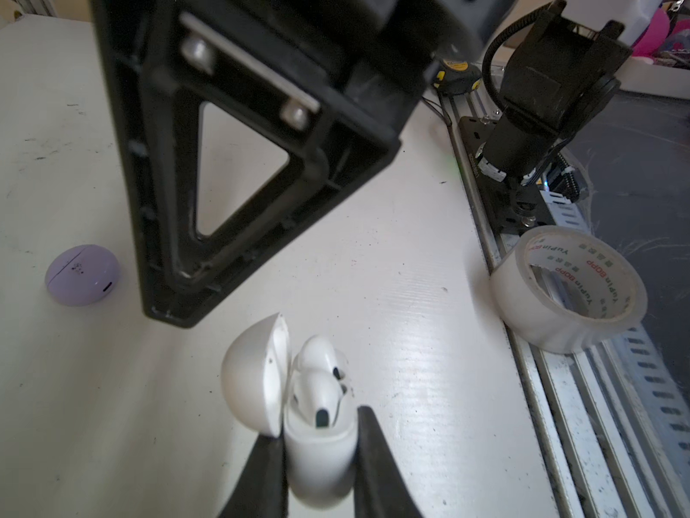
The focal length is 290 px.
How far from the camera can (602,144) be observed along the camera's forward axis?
17.92 inches

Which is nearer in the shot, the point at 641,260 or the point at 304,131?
the point at 304,131

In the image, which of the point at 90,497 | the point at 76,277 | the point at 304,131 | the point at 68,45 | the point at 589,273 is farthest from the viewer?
the point at 68,45

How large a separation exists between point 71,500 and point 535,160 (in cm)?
47.7

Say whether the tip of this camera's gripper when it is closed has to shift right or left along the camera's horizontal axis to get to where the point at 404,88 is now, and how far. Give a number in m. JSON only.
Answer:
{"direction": "right", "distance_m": 0.022}

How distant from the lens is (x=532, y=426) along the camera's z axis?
0.756 feet

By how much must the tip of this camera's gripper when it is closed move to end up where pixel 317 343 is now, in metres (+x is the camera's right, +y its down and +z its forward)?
(-0.001, -0.024, 0.001)

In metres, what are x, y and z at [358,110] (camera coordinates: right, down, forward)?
(0.003, -0.029, 0.061)

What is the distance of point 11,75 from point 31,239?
0.301 metres

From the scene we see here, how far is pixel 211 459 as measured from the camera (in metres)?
0.183

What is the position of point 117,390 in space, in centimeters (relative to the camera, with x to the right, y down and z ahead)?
(-16.3, 8.7, 19.3)

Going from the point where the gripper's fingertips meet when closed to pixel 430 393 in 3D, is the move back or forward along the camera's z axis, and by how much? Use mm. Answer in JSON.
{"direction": "forward", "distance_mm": 136}

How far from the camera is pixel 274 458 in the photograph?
0.070 m

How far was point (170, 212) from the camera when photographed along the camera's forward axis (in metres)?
0.069

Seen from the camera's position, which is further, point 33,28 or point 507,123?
point 33,28

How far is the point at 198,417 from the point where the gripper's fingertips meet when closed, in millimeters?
147

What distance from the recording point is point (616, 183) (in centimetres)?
40.7

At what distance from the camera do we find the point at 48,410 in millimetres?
179

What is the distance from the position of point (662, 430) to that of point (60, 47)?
0.820m

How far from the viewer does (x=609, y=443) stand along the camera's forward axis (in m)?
0.231

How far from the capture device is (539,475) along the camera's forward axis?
21.3cm

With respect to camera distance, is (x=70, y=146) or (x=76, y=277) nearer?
(x=76, y=277)

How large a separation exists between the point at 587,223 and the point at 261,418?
1.371 feet

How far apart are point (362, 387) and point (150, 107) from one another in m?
0.213

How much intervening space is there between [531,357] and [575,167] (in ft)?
0.931

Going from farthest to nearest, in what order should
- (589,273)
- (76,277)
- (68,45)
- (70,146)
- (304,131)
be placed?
1. (68,45)
2. (70,146)
3. (589,273)
4. (76,277)
5. (304,131)

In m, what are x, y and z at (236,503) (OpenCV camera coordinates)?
(-0.023, 0.047, 0.058)
